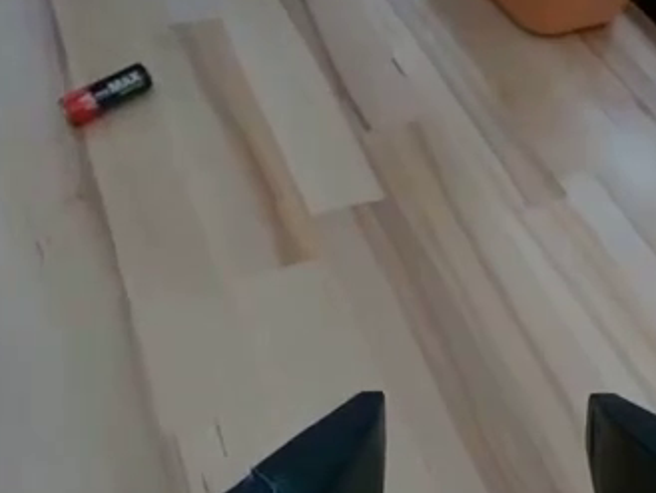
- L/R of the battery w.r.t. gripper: Left.
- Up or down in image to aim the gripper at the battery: Up.
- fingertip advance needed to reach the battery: 10 in.
